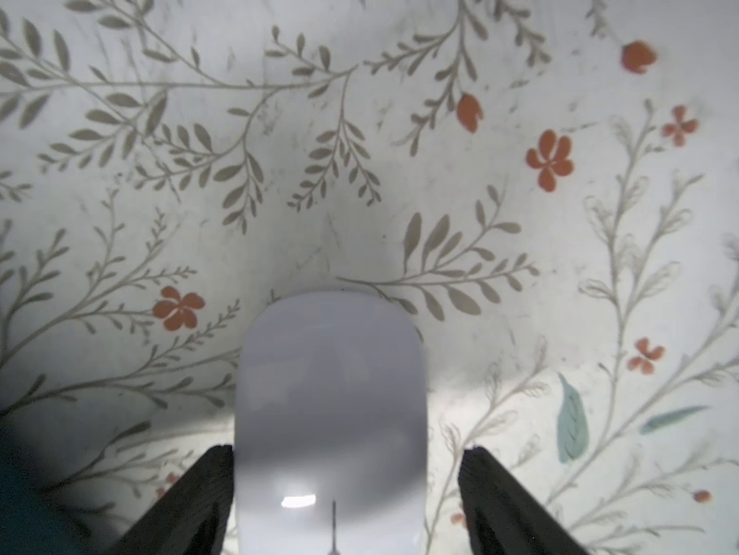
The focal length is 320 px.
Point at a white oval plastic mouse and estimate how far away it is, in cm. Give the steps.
Position in the image: (354, 424)
Opposite edges: (235, 432), (426, 432)
Size in pixels = 426 - 235 = 191 px
Actual size ~ 5.5 cm
Distance from the camera = focal length * actual size / size in pixels = 320 * 5.5 / 191 = 9.2 cm
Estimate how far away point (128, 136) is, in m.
0.092
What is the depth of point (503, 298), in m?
0.111
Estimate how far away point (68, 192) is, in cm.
9.4
